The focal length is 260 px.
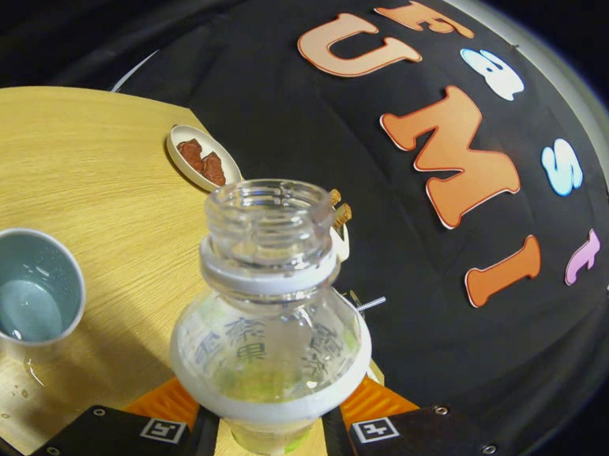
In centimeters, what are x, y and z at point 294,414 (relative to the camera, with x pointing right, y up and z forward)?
(-0.1, -6.8, 6.2)

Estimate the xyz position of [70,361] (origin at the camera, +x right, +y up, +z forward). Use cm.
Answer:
(-17.6, -11.3, 10.8)

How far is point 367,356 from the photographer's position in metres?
0.083

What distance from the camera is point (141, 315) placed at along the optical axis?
0.205m

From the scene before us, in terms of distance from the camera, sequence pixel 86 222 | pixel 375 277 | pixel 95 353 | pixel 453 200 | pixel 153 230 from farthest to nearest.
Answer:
pixel 375 277 → pixel 453 200 → pixel 153 230 → pixel 86 222 → pixel 95 353

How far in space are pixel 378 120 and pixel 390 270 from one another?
1.390ft

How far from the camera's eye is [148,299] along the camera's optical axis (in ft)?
0.745

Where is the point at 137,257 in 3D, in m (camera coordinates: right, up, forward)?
(-0.189, -0.035, 0.248)

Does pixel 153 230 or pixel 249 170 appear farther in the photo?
pixel 249 170

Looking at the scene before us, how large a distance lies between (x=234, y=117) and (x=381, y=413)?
29.95 inches

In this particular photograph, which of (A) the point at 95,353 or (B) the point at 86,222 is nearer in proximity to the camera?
(A) the point at 95,353

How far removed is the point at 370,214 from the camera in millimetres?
606

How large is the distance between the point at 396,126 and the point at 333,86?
0.194 m

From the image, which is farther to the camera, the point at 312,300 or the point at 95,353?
the point at 95,353

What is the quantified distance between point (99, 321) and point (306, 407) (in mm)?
205

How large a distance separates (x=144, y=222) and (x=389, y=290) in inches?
23.19

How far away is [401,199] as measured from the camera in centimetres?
57.9

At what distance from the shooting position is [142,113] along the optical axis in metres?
0.448

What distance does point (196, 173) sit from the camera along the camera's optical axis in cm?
41.0

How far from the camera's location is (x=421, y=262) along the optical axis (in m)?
0.601

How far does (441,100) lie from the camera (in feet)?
1.619

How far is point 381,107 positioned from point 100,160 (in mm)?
583

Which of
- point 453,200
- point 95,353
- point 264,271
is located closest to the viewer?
point 264,271
